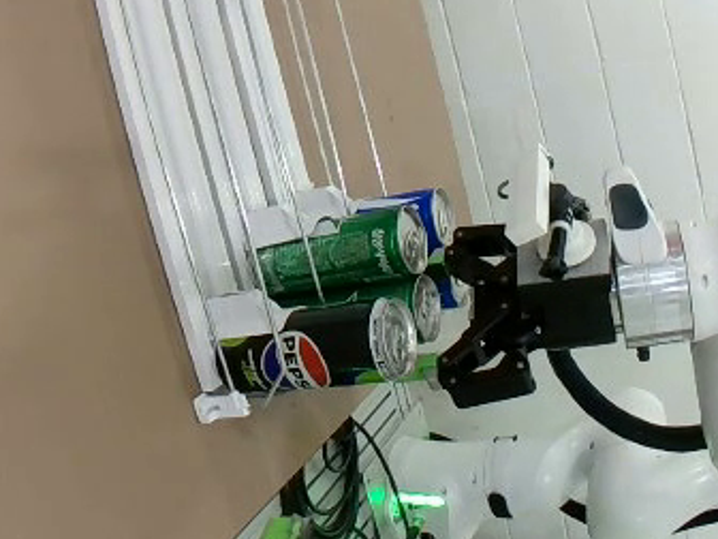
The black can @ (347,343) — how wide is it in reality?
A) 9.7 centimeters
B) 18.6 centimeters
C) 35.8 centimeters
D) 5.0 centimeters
D)
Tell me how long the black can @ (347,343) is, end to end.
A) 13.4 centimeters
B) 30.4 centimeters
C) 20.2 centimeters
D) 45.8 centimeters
A)
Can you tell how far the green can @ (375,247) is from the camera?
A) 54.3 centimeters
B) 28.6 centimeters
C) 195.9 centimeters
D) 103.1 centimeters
A)
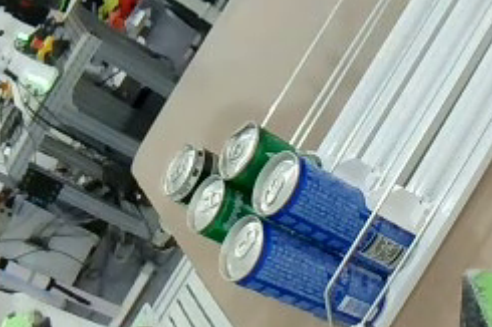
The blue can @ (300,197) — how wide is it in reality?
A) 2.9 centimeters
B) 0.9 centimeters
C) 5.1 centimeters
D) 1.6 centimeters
C)
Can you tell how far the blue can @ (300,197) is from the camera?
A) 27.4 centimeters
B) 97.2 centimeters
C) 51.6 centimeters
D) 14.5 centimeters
C)
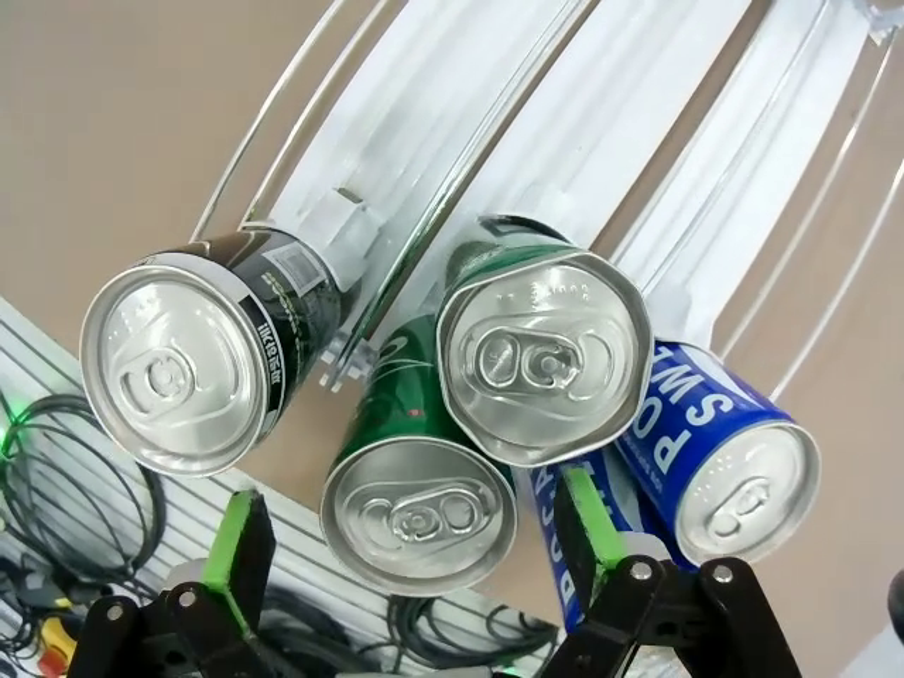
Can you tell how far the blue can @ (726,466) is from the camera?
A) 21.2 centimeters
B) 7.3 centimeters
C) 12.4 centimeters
C)
